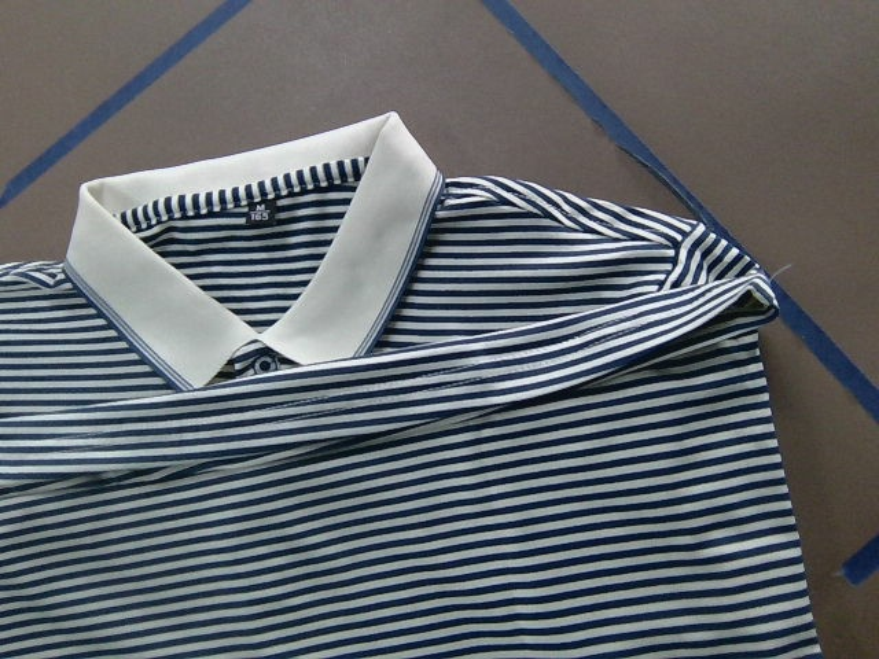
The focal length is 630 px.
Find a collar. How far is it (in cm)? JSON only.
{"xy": [184, 332], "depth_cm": 30.5}
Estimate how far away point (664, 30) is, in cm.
30.9
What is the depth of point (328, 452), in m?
0.290
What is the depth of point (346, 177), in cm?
31.0
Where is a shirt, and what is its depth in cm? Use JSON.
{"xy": [344, 401], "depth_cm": 28.6}
